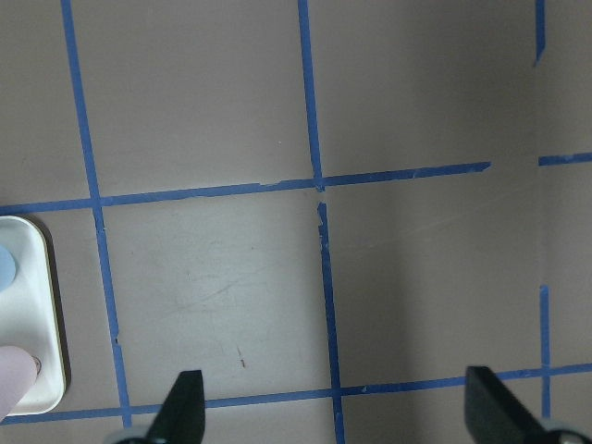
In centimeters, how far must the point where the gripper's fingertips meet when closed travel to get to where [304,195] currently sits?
31.5

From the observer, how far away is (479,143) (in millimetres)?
459

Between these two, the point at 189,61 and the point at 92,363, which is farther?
the point at 92,363

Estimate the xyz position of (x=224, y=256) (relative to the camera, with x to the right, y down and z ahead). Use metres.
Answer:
(-0.081, 0.036, 0.470)

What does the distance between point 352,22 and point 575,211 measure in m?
0.316

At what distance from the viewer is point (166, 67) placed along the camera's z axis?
444 millimetres

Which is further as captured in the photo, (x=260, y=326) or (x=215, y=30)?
(x=260, y=326)

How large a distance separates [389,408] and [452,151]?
299mm

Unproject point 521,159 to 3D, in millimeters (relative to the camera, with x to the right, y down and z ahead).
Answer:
(240, -69, 462)

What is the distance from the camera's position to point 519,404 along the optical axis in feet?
0.390

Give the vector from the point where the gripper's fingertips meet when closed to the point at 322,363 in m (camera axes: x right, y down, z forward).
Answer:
(0.015, 0.101, 0.327)

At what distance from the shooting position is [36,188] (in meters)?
0.458

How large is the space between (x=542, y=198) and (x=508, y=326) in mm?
148

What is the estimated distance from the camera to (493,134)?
1.502 ft

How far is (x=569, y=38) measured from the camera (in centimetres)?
44.6

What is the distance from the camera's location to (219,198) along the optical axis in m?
0.462

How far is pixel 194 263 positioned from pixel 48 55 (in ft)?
0.861

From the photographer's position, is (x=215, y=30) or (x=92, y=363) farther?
(x=92, y=363)

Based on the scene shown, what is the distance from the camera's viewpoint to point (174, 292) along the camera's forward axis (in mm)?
474

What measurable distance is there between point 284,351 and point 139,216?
21.9cm

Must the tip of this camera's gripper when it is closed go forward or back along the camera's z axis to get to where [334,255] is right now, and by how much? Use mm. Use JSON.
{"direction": "forward", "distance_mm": 312}

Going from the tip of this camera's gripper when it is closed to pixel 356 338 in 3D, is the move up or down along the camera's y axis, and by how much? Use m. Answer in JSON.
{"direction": "down", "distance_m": 0.072}

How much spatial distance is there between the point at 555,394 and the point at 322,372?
0.273 metres

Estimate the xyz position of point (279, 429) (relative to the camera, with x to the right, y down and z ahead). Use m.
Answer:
(-0.022, 0.238, 0.496)

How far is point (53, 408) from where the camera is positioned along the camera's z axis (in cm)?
48.9
